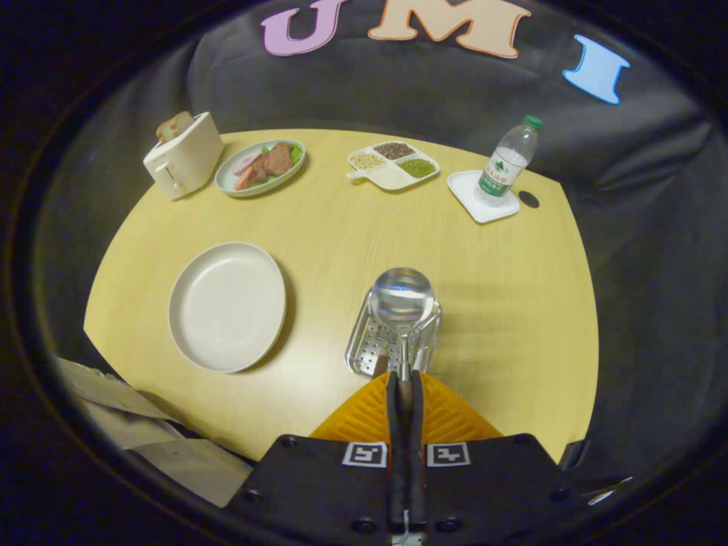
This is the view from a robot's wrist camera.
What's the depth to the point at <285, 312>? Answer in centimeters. That's 32.4 cm.
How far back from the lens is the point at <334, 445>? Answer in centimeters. The camera is 6.3 cm from the point at <334, 445>.
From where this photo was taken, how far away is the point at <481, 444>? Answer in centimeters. Depth: 5.4 cm.
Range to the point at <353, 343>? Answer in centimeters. 29.0 cm, roughly.
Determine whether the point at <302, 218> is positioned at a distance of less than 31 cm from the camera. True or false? false
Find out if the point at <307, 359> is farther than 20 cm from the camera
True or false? true
